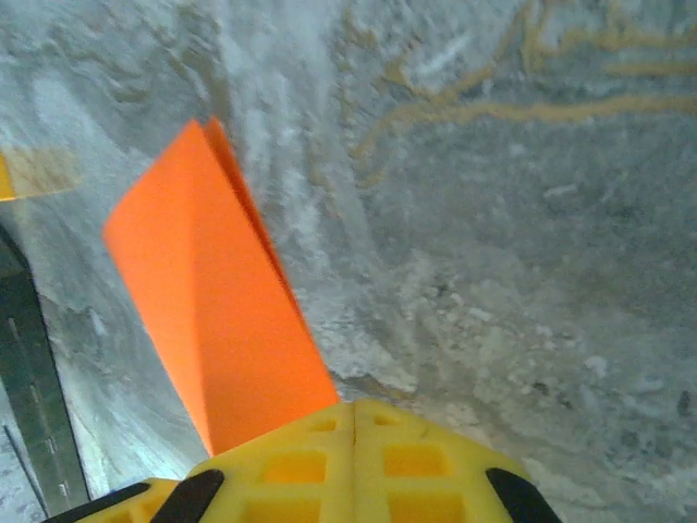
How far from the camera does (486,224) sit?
6.7 cm

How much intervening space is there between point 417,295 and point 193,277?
8.5cm

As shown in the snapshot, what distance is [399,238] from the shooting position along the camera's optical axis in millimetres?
79

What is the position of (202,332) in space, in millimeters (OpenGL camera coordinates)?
(-50, -24, -145)

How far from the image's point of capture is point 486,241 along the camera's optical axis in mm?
68

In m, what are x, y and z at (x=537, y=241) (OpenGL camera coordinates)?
(0.027, 0.003, -0.062)

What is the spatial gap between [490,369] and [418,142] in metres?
0.041

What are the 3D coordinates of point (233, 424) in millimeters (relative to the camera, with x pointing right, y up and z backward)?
(-41, -57, -149)

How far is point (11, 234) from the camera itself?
35.7cm

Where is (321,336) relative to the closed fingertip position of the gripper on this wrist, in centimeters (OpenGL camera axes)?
(-0.8, 1.7, -1.1)

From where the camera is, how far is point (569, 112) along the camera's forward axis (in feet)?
0.179

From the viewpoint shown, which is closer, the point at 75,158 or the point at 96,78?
the point at 96,78

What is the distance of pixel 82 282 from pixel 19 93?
10.5 centimetres

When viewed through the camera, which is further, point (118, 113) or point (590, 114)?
point (118, 113)

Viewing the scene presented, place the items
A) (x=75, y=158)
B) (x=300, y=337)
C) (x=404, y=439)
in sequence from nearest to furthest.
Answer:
(x=404, y=439) < (x=300, y=337) < (x=75, y=158)

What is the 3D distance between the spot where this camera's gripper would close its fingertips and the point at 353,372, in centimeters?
1.2

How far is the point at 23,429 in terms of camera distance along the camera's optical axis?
40.4 cm

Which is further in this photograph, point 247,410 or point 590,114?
point 247,410

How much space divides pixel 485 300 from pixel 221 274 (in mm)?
81

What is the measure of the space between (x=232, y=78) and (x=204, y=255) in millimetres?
53

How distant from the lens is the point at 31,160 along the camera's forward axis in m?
0.243

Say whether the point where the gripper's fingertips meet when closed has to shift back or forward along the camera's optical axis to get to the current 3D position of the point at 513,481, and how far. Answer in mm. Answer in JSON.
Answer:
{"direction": "back", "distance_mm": 34}

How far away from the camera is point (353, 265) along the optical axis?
90mm

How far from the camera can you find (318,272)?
0.098 metres

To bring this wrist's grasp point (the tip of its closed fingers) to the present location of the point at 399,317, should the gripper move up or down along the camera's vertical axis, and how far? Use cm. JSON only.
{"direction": "up", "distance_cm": 2.4}

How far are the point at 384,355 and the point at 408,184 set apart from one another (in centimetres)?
3.8

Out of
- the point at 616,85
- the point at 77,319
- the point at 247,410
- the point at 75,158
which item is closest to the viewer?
the point at 616,85
